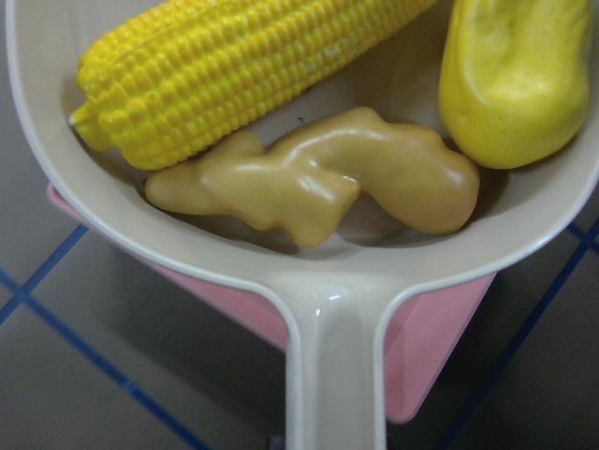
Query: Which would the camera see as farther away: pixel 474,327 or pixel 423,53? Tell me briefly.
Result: In this photo, of pixel 474,327 and pixel 423,53, the more distant one is pixel 474,327.
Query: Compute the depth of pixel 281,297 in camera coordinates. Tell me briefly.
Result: Measured from the camera, pixel 281,297 is 13.6 cm away.
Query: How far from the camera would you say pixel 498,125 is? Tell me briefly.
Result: In camera coordinates, pixel 498,125 has a depth of 15.8 cm.
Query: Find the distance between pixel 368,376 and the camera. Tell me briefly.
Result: Pixel 368,376 has a depth from the camera of 12.9 cm.
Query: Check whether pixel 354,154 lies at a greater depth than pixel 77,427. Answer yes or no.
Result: No
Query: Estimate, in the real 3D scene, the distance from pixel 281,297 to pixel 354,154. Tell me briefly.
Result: Between pixel 281,297 and pixel 354,154, the distance is 6.6 cm.
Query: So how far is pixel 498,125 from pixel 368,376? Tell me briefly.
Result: The estimated distance from pixel 368,376 to pixel 498,125 is 10.1 cm.
